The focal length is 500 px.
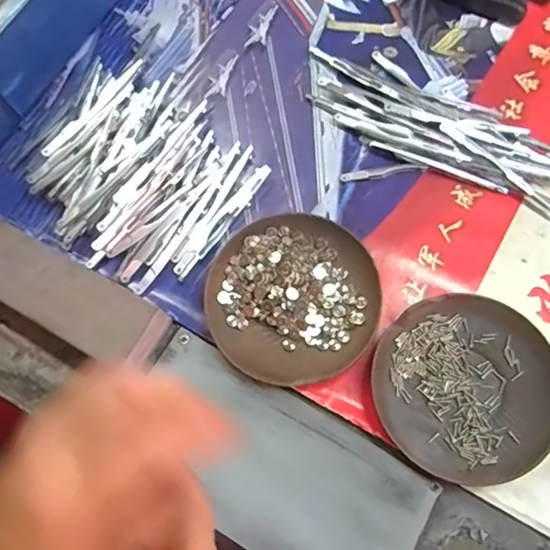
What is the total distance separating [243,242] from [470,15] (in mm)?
265

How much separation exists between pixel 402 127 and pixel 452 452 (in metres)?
0.230

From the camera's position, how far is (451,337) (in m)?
0.325

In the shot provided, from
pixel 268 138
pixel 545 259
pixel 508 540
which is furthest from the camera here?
pixel 268 138

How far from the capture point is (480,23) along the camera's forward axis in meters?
0.407

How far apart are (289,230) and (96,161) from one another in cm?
14.9

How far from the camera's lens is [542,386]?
0.309 metres

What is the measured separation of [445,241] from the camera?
355 millimetres

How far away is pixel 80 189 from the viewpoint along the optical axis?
1.200ft

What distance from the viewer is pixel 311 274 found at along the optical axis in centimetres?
33.6

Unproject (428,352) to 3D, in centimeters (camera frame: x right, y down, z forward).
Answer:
(10.1, 5.1, 32.2)

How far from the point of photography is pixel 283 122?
39.2 centimetres

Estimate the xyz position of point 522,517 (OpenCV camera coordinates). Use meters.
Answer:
(0.150, 0.147, 0.292)

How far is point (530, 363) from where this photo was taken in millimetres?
315

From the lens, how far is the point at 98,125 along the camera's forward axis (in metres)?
0.375

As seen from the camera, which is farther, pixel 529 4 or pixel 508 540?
pixel 529 4

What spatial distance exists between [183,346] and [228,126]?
17.5 cm

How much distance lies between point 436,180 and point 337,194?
73mm

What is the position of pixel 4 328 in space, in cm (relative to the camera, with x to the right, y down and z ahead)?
(-19.2, 3.8, 35.5)

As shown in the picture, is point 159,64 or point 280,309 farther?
point 159,64

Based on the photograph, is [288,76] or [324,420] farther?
[288,76]

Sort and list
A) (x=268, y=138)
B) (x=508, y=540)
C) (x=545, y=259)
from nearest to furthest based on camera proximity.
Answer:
(x=508, y=540)
(x=545, y=259)
(x=268, y=138)
